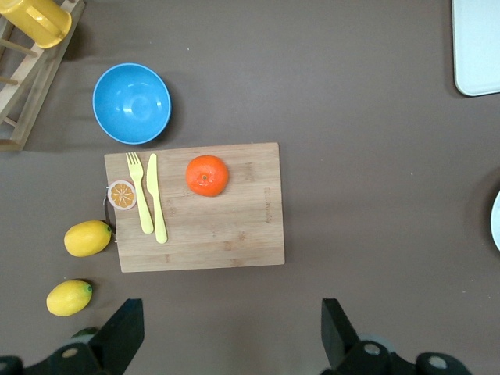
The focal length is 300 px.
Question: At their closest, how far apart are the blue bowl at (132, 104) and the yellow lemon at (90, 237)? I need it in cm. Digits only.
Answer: 16.0

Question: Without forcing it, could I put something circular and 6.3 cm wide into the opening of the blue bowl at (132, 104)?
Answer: Yes.

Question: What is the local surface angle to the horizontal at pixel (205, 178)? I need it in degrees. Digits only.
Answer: 4

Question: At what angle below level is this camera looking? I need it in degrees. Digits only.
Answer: 81

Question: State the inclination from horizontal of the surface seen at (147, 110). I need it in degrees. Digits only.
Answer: 5

